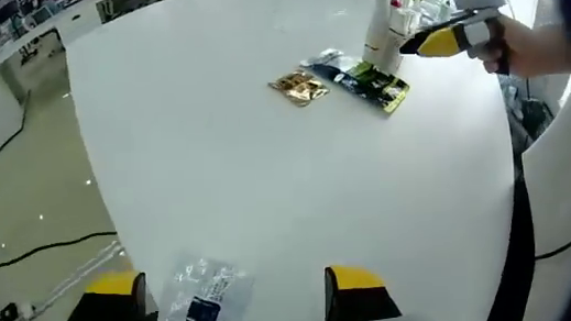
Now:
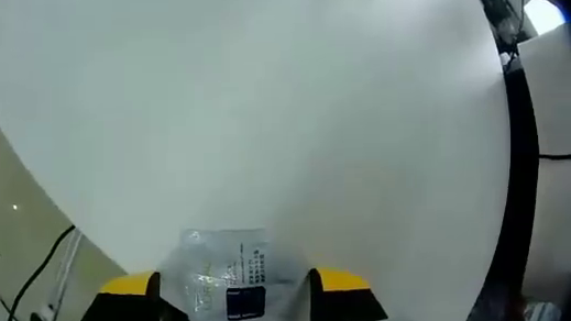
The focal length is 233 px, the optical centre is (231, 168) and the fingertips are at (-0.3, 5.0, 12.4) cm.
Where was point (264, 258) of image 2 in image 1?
[227, 285]
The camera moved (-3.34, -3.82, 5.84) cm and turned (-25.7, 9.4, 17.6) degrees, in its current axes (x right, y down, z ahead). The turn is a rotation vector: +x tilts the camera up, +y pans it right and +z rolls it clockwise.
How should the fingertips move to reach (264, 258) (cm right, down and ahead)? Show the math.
In image 1: (227, 285)
Lens distortion: too large to triangulate
Estimated depth ≈ 12.2 cm
Right of the camera ≈ 1.8 cm
Down from the camera ≈ 5.1 cm
From the fingertips = (right, down, depth) - fingertips = (1.8, 5.1, 12.2) - (-0.3, 5.0, 12.4) = (2.1, 0.1, -0.2) cm
Would closing now pinch that exact spot? maybe
